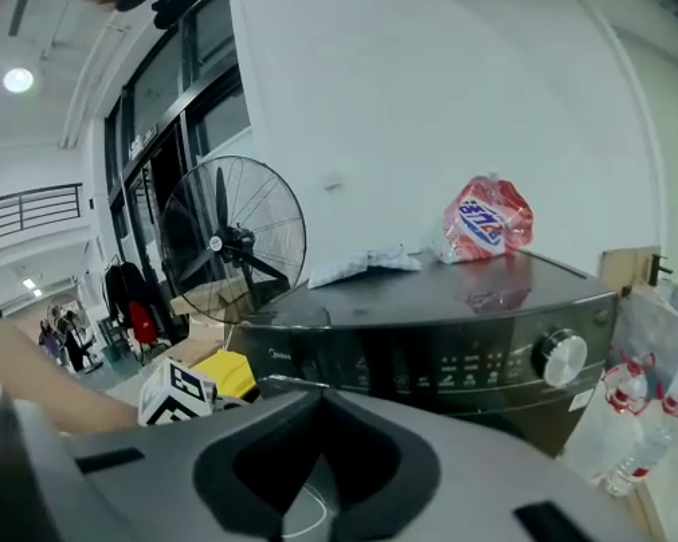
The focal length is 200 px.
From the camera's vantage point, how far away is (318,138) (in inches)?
37.13

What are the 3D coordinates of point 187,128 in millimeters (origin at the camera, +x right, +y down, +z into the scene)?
(-1422, -1438, 1460)

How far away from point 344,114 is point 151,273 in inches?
118.33

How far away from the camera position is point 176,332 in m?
2.31

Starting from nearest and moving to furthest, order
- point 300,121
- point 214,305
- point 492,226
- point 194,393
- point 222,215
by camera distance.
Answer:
point 194,393 → point 492,226 → point 222,215 → point 300,121 → point 214,305

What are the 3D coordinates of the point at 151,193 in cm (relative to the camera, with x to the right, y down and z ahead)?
(-219.6, -98.6, 178.5)

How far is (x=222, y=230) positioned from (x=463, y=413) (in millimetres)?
997

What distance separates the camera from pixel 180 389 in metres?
0.17

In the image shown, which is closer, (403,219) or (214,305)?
(403,219)

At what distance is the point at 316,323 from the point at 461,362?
0.19 metres

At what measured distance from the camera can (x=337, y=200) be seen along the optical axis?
39.11 inches

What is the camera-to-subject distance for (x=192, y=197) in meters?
1.53

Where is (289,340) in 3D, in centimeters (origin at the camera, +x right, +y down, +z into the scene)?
(-7.4, 10.4, 28.7)

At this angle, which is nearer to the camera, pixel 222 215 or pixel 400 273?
pixel 400 273

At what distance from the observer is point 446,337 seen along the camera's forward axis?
203 mm

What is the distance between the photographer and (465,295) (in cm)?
25.4

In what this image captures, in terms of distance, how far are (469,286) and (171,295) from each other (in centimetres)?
297.5

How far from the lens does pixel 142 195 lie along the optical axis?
1.94 m

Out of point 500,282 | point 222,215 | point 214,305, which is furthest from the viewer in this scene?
point 214,305

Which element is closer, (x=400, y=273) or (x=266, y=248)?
(x=400, y=273)

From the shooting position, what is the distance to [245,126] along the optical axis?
146.7cm

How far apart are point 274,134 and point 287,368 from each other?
119.2 cm

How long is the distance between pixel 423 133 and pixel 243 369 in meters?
1.27
